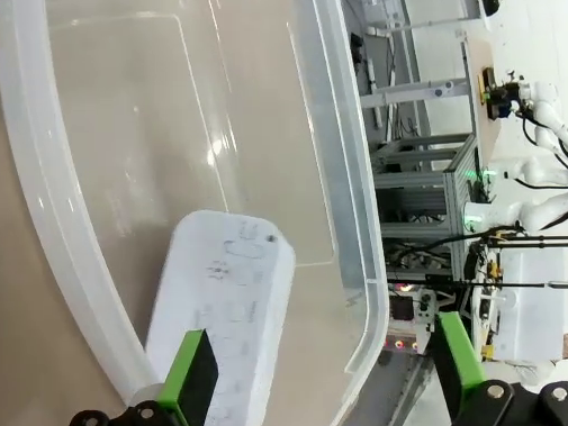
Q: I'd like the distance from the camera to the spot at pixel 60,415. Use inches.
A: Approximately 7.6 inches.
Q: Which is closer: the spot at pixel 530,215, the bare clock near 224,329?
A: The bare clock near 224,329.
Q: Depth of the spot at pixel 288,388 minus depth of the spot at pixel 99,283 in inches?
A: Approximately 10.2 inches.
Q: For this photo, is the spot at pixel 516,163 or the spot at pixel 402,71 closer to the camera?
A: The spot at pixel 516,163.
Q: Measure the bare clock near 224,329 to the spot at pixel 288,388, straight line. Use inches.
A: Approximately 8.4 inches.
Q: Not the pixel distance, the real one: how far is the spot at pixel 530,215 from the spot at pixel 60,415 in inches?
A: Approximately 81.6 inches.
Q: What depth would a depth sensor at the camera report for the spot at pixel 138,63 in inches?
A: Approximately 9.5 inches.
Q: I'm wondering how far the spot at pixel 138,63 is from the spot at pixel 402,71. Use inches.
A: Approximately 135.3 inches.
